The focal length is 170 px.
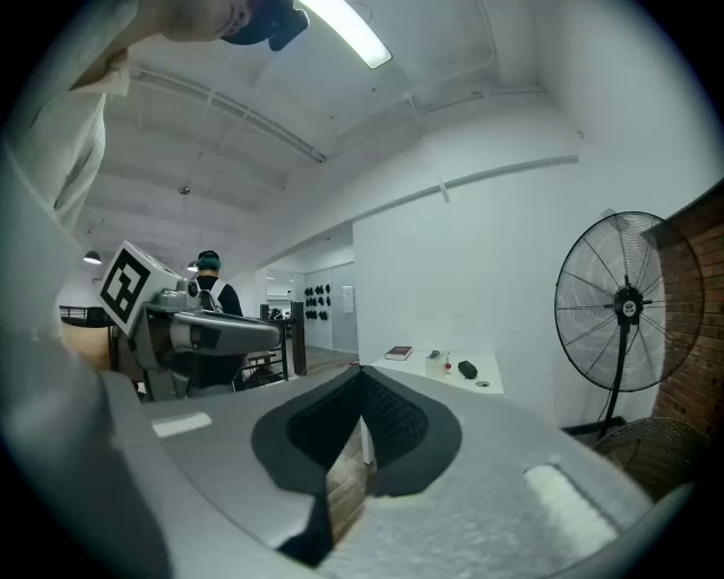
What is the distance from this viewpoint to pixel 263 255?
118.09 inches

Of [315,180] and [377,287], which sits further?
[315,180]

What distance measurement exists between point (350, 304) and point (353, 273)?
0.744 m

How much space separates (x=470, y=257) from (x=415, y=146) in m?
1.194

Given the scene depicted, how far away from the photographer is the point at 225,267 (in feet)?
13.340

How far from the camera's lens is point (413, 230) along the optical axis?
54.37 inches

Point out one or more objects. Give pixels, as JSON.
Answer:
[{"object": "person", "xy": [208, 283]}]

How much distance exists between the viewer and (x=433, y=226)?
1.281m

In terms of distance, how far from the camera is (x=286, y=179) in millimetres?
2709

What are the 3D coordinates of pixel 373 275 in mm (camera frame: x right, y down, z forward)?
(95, -107, 1579)

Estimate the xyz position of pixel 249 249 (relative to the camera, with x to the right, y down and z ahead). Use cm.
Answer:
(-267.1, -87.8, 352.5)

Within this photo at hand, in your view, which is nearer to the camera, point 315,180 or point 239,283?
point 315,180

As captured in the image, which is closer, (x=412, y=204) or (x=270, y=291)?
(x=412, y=204)

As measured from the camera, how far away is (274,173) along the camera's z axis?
8.167ft

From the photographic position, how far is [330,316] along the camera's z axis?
4303 mm

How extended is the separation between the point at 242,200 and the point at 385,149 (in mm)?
3195

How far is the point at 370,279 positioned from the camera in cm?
160.0

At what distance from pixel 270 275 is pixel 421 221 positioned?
171.84 inches
